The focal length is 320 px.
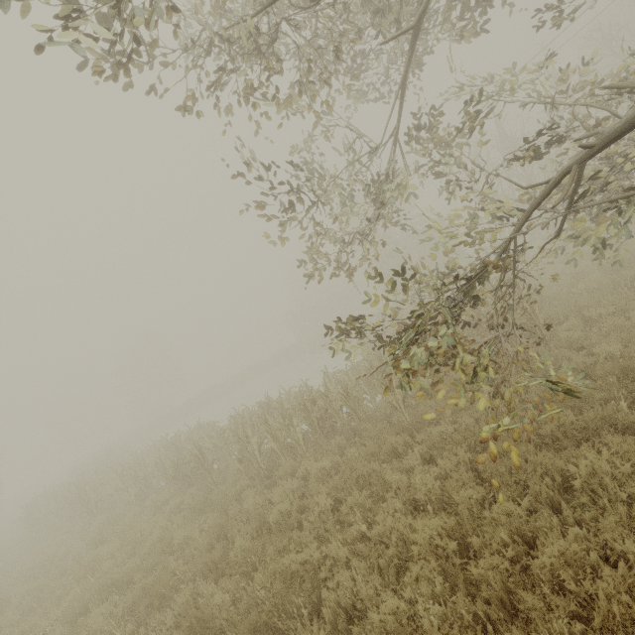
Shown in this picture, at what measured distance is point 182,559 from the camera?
7.35 meters

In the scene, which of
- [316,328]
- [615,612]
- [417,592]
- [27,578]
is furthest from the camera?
[316,328]

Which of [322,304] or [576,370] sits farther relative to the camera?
[322,304]

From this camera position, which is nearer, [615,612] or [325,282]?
[615,612]

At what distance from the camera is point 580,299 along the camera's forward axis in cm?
984

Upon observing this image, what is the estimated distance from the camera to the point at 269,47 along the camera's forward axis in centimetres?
444

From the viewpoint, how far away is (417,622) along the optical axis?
3.55 m

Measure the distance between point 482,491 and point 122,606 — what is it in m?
7.61

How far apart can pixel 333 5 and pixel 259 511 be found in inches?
365

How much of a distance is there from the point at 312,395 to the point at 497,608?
6338mm

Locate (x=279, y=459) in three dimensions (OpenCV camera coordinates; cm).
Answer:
(-111, 413, 922)

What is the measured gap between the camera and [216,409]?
1330 inches

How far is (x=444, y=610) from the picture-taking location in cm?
353

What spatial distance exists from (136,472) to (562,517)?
15.3 m

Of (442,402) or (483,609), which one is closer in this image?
(483,609)

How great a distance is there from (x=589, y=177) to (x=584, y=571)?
4952mm

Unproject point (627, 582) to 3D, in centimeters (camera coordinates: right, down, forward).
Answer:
(264, 226, 271)

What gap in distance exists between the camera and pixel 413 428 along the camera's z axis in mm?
7742

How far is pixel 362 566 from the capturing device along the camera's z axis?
4.48 meters

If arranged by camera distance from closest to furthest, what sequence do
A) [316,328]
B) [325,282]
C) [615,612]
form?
1. [615,612]
2. [316,328]
3. [325,282]

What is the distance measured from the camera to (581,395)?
5277 millimetres
